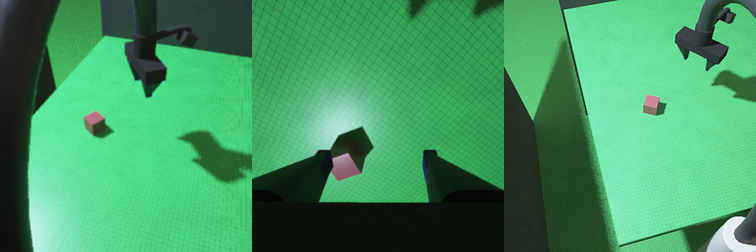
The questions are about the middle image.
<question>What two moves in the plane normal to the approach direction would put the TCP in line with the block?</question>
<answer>left 6.0 centimeters, down 8.9 centimeters</answer>
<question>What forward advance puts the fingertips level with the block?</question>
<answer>11.5 centimeters</answer>
